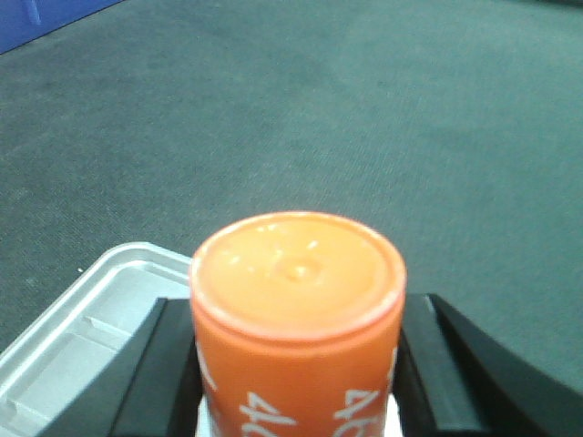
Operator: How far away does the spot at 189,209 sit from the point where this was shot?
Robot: 27.7 cm.
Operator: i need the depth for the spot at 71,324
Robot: 20.8 cm.
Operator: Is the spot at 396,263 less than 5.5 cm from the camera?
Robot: Nope.
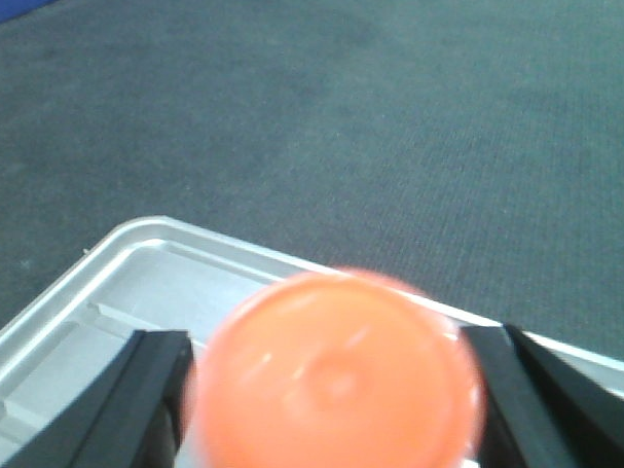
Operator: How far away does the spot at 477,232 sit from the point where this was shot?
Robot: 23.2 cm.
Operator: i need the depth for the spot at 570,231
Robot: 23.4 cm.
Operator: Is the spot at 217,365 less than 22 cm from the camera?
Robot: Yep.
